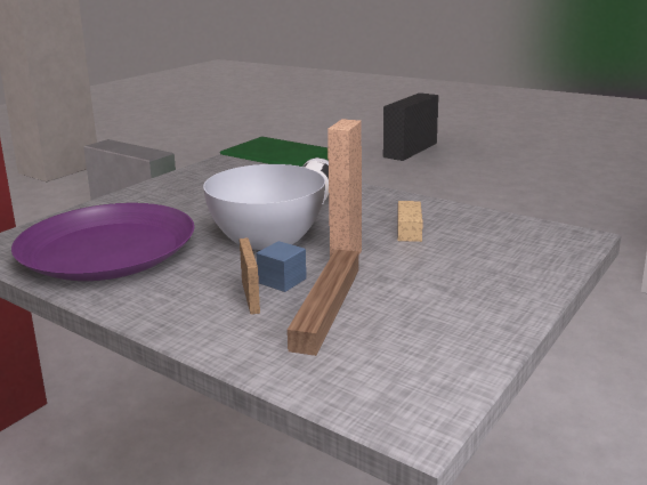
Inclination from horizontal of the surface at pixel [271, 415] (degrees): 90
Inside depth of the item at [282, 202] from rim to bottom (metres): 0.075
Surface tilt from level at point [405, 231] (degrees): 90
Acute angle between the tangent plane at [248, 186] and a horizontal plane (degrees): 73
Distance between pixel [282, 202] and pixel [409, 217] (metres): 0.181
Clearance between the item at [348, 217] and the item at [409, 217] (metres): 0.060
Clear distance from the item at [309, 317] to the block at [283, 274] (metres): 0.026
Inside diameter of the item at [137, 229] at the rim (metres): 0.228
